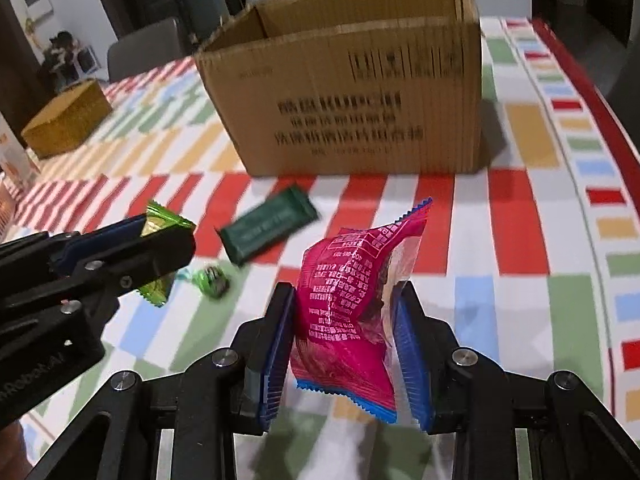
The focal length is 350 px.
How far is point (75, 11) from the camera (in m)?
1.456
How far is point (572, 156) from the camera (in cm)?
29.1
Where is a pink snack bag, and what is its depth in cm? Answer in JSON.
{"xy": [349, 273], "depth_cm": 10.8}
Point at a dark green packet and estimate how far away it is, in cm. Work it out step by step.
Pixel: (289, 209)
Edge pixels: (225, 250), (309, 199)
Size in pixels = √((309 − 225)² + (250 − 199)²) = 98 px
Real size ≈ 8.8 cm
Distance = focal length × real size ÷ size in pixels = 350 × 8.8 ÷ 98 = 31.4 cm
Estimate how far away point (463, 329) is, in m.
0.211
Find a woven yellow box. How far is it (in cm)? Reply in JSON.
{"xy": [75, 112], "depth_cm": 57.7}
